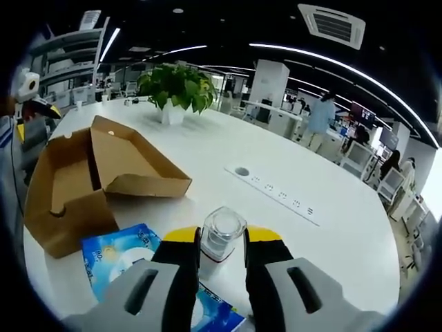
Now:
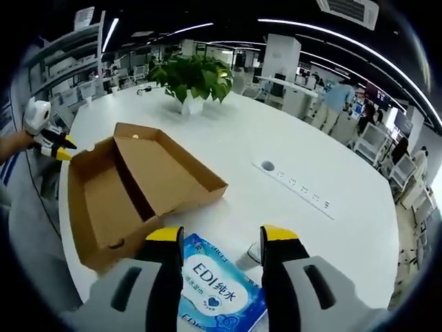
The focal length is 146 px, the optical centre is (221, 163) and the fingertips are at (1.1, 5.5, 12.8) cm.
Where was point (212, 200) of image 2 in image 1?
[174, 196]
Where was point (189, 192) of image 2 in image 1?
[141, 175]
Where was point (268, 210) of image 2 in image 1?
[241, 211]
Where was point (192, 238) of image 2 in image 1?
[139, 229]
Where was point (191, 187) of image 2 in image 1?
[147, 174]
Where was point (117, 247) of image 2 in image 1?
[59, 216]
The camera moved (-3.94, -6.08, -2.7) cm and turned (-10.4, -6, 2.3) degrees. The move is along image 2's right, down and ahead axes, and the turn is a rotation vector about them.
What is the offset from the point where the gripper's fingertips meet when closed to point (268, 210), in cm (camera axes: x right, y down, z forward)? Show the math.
Match in image 1: (241, 211)
Lens distortion: small
Corrected for the turn = (241, 211) rotated by (10.4, 6, -2.3) degrees = (257, 183)
Disparity in y = 183 - 210 = -27 px
Pixels from centre = 183 - 163 = 20 px
Depth = (focal length * move down - pixels from centre * move ahead) / disparity = (146 * (-6.08) - 20 * (-2.7)) / (-27) = (-887.68 - (-54)) / (-27) = -833.68 / (-27) = 30.9 cm
Right of the camera ~ 10.8 cm
Down from the camera ~ 10.8 cm
From the fingertips = (right, down, depth) - fingertips = (10.8, 10.8, 30.9) - (1.1, 5.5, 12.8) = (9.7, 5.3, 18.1) cm
Would closing now pinch that exact spot? no
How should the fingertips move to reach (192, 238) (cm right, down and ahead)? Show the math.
Match in image 1: (139, 229)
Lens distortion: large, but it has little effect on this depth
Corrected for the turn = (139, 229) rotated by (10.4, 6, -2.3) degrees = (164, 199)
Disparity in y = 199 - 238 = -39 px
Pixels from centre = 199 - 163 = 36 px
Depth = (focal length * move down - pixels from centre * move ahead) / disparity = (146 * (-6.08) - 36 * (-2.7)) / (-39) = (-887.68 - (-97.2)) / (-39) = -790.48 / (-39) = 20.3 cm
Right of the camera ~ -4.6 cm
Down from the camera ~ 11.8 cm
From the fingertips = (right, down, depth) - fingertips = (-4.6, 11.8, 20.3) - (1.1, 5.5, 12.8) = (-5.7, 6.3, 7.5) cm
Would closing now pinch that exact spot? no
